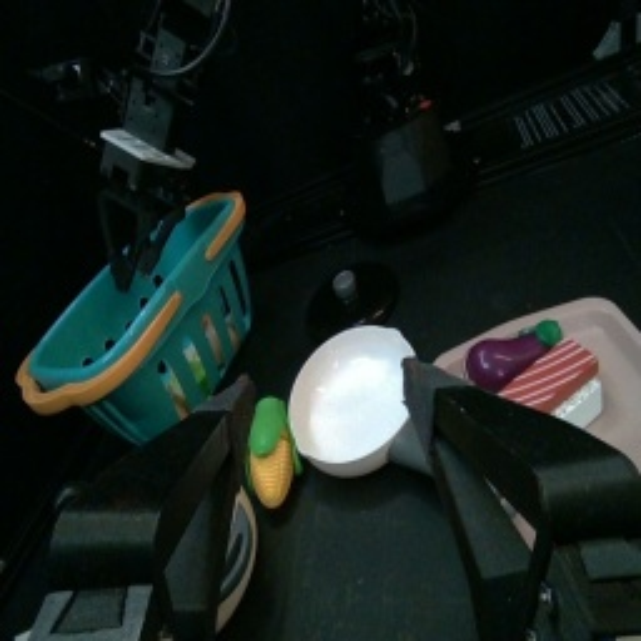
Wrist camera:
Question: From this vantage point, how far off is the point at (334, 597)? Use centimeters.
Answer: 26.5

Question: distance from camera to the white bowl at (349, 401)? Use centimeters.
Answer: 35.1

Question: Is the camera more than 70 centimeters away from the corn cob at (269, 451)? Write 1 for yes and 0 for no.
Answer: 0

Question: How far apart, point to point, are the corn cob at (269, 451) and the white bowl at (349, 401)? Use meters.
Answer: 0.078

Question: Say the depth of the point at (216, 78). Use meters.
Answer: 0.675

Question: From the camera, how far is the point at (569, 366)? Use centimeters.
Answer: 24.9

